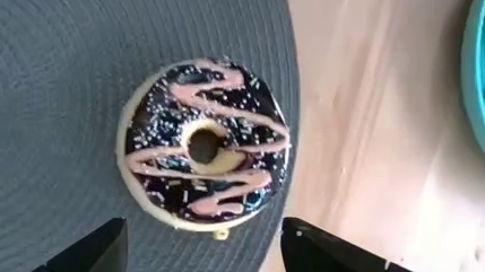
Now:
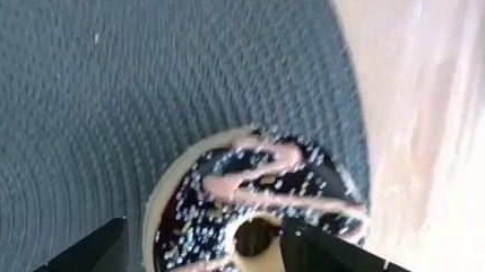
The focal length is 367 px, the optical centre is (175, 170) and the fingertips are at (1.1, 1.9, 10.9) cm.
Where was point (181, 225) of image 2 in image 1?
[150, 116]
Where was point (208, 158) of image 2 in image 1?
[176, 70]
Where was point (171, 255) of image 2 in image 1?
[139, 138]
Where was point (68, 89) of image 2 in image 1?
[73, 15]
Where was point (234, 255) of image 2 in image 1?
[187, 147]
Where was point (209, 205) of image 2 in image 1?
[172, 104]
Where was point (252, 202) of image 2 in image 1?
[204, 107]
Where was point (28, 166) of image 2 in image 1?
[33, 71]
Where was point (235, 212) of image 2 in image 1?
[191, 113]
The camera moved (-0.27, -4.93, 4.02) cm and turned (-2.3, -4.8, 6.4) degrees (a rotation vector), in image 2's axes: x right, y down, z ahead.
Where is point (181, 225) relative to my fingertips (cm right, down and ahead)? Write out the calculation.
In image 1: (150, 116)
Lens distortion: small
With the camera's turn undone = (150, 116) rotated by (2.3, 4.8, -6.4) degrees = (174, 102)
Parallax in y = 102 − 225 = -123 px
Pixels from centre = 102 − 170 = -68 px
Depth = (focal length × move down − pixels from centre × move ahead) ÷ parallax = (367 × (-4.93) − (-68) × 4.02) ÷ (-123) = (-1809.31 − (-273.36)) ÷ (-123) = -1535.95 ÷ (-123) = 12.5 cm
Right of the camera = (x − centre x) × depth ÷ focal length = (181 − 175) × 12.5 ÷ 367 = 0.2 cm
Down from the camera = (y − centre y) × depth ÷ focal length = (225 − 170) × 12.5 ÷ 367 = 1.9 cm
Offset = (right, down, depth) − fingertips = (0.2, 1.9, 12.5) − (1.1, 1.9, 10.9) = (-0.9, 0.0, 1.6) cm
Is that point where the fingertips would close? maybe
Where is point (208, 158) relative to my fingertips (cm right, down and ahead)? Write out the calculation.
In image 1: (176, 70)
Lens distortion: small
With the camera's turn undone = (176, 70) rotated by (2.3, 4.8, -6.4) degrees = (195, 53)
Parallax in y = 53 − 158 = -105 px
Pixels from centre = 53 − 170 = -117 px
Depth = (focal length × move down − pixels from centre × move ahead) ÷ parallax = (367 × (-4.93) − (-117) × 4.02) ÷ (-105) = (-1809.31 − (-470.34)) ÷ (-105) = -1338.97 ÷ (-105) = 12.8 cm
Right of the camera = (x − centre x) × depth ÷ focal length = (208 − 175) × 12.8 ÷ 367 = 1.2 cm
Down from the camera = (y − centre y) × depth ÷ focal length = (158 − 170) × 12.8 ÷ 367 = -0.4 cm
Offset = (right, down, depth) − fingertips = (1.2, -0.4, 12.8) − (1.1, 1.9, 10.9) = (0.1, -2.3, 1.9) cm
Is that point where the fingertips would close? no
